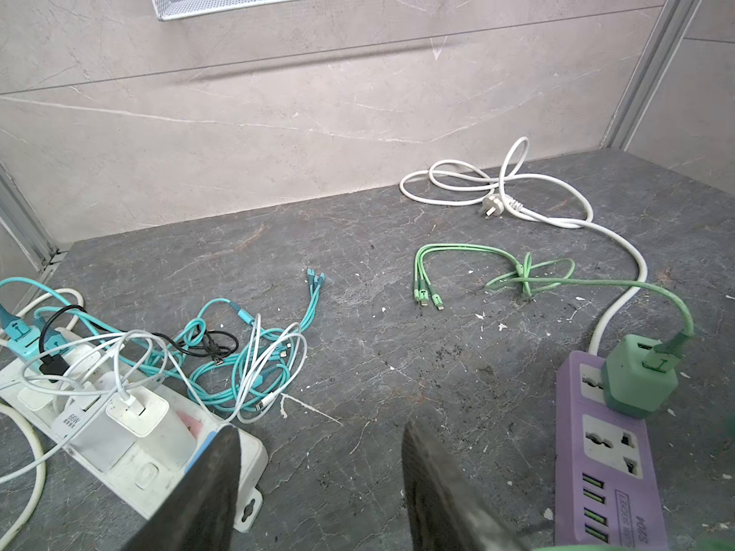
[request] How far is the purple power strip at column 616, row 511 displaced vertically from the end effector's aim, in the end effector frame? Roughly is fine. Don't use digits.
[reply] Down six inches.
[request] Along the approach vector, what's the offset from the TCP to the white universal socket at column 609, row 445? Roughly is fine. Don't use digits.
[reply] Four inches.
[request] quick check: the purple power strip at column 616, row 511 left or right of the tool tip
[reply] Right.
